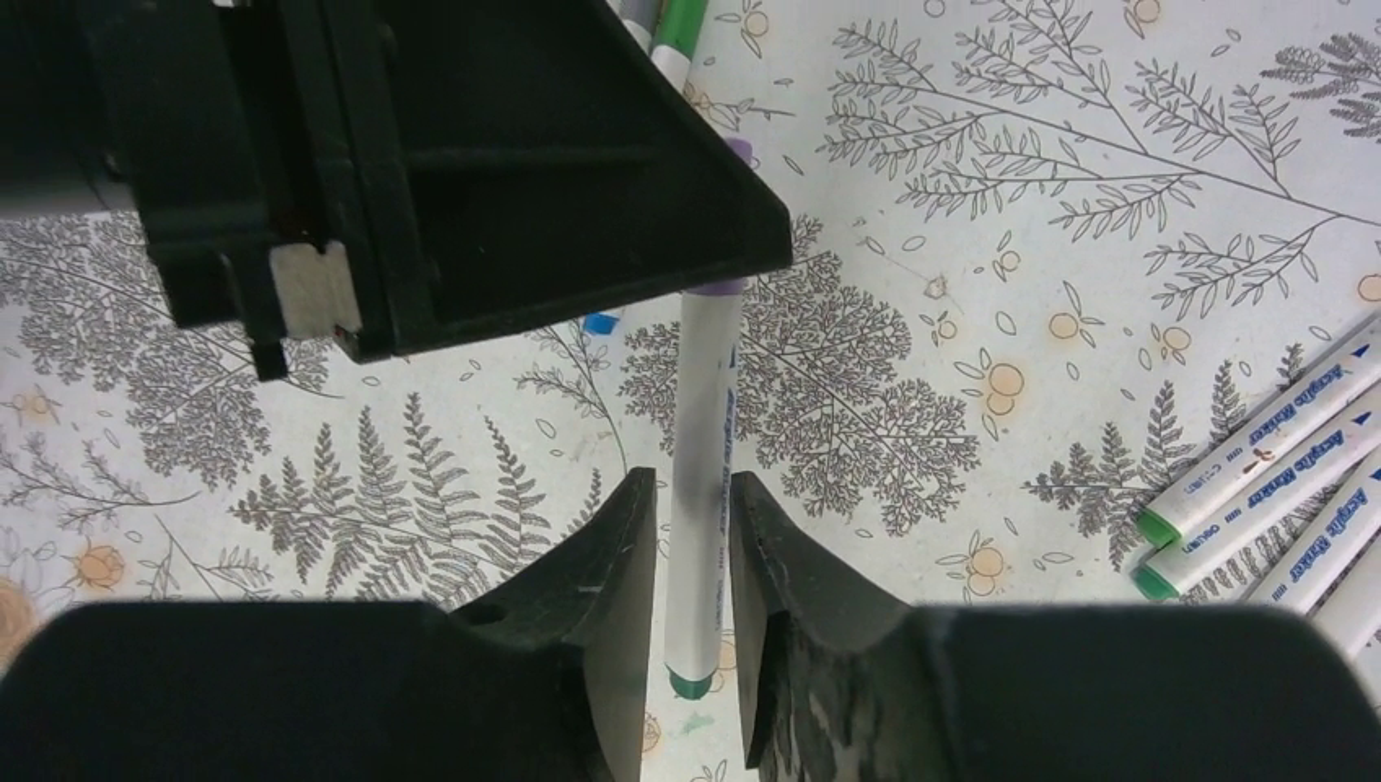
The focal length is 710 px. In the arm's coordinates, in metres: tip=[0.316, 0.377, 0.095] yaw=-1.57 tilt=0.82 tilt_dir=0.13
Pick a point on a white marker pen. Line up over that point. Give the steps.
White marker pen: pixel (1344, 373)
Where the gripper would land: (693, 485)
Error right in the picture ~ 0.180 m
Error up in the picture ~ 0.022 m
Picture right, in the arm's axes = (cos(yaw), sin(yaw)) = (cos(-1.57), sin(-1.57)) = (0.001, -1.000)
Picture up, in the arm's axes = (-sin(yaw), cos(yaw)) = (1.000, 0.001)
Move = error right * picture right + error up * picture up = 0.180 * (0.001, -1.000) + 0.022 * (1.000, 0.001) = (0.022, -0.180) m
Goal = tip + move = (0.316, 0.377) + (0.022, -0.180) = (0.338, 0.197) m
Distance to move = sqrt(0.022**2 + (-0.180)**2) = 0.181 m
Lined up before moving (within 0.02 m)? 0.181 >= 0.02, so no
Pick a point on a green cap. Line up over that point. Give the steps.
Green cap: pixel (1153, 585)
Where the gripper would land: (693, 485)
Error right in the picture ~ 0.132 m
Error up in the picture ~ -0.044 m
Picture right, in the arm's axes = (cos(yaw), sin(yaw)) = (cos(-1.57), sin(-1.57)) = (0.001, -1.000)
Picture up, in the arm's axes = (-sin(yaw), cos(yaw)) = (1.000, 0.001)
Move = error right * picture right + error up * picture up = 0.132 * (0.001, -1.000) + (-0.044) * (1.000, 0.001) = (-0.044, -0.132) m
Goal = tip + move = (0.316, 0.377) + (-0.044, -0.132) = (0.272, 0.245) m
Distance to move = sqrt((-0.044)**2 + (-0.132)**2) = 0.139 m
Lined up before moving (within 0.02 m)? 0.139 >= 0.02, so no
